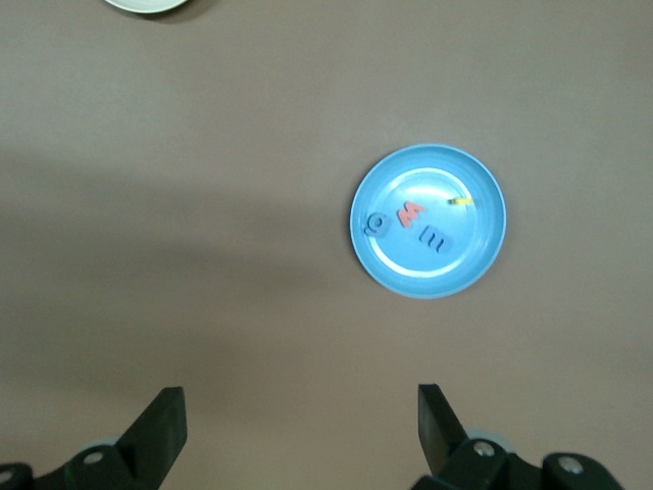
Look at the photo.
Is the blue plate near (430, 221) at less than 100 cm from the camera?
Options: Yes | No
Yes
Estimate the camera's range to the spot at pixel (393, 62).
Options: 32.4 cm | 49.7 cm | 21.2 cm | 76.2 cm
49.7 cm
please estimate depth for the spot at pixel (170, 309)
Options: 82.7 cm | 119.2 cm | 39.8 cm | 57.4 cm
57.4 cm
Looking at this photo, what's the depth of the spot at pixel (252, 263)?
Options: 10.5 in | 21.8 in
21.8 in
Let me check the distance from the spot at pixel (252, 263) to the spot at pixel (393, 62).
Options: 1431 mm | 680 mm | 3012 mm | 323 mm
323 mm
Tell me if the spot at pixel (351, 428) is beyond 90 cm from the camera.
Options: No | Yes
No
